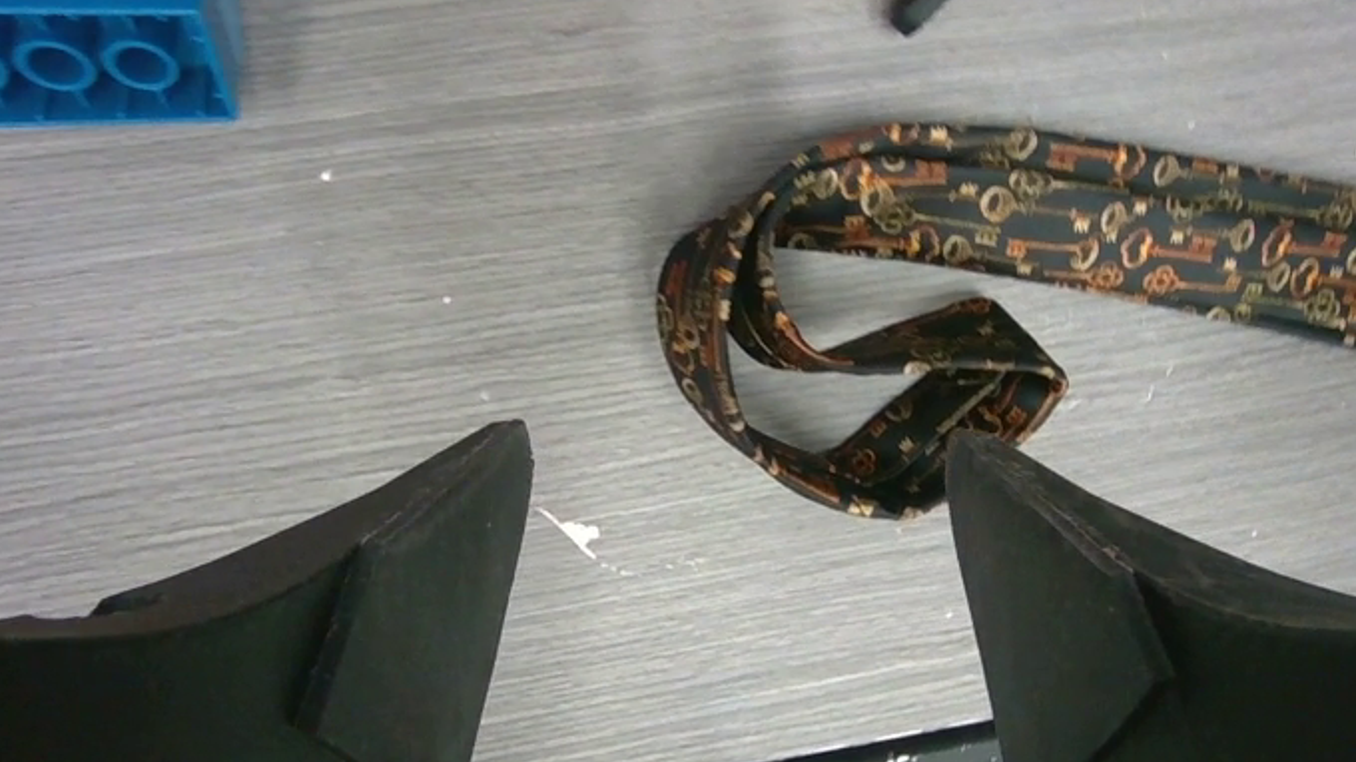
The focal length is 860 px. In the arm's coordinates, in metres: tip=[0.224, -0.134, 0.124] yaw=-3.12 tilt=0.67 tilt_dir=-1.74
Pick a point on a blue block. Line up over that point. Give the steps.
Blue block: at (54, 38)
Going straight down, the gripper lands at: (692, 346)
Gap right in the picture ≈ -0.135 m
Gap up in the picture ≈ 0.072 m
Picture right, in the arm's axes = (cos(yaw), sin(yaw)) = (cos(-3.12), sin(-3.12)) = (-1.000, -0.022)
Picture up, in the arm's axes = (-sin(yaw), cos(yaw)) = (0.022, -1.000)
Move = gap right × picture right + gap up × picture up = -0.135 × (-1.000, -0.022) + 0.072 × (0.022, -1.000) = (0.137, -0.069) m
New position = tip + move = (0.224, -0.134) + (0.137, -0.069) = (0.361, -0.203) m
Length of the move = √(0.137² + (-0.069)²) = 0.153 m
Lined up before the move (within 0.02 m)? 0.153 ≥ 0.02, so no
